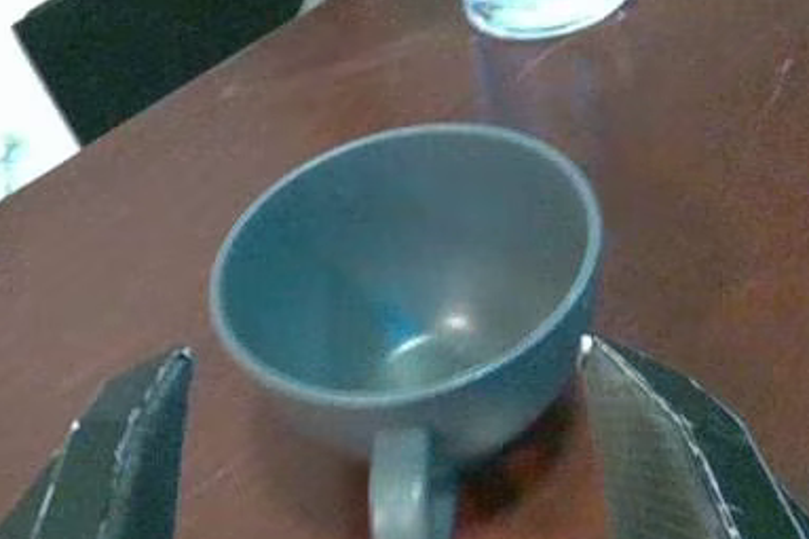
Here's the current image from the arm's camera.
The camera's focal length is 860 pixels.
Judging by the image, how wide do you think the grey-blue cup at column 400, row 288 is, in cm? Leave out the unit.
8.9
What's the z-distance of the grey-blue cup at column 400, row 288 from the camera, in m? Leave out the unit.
0.265
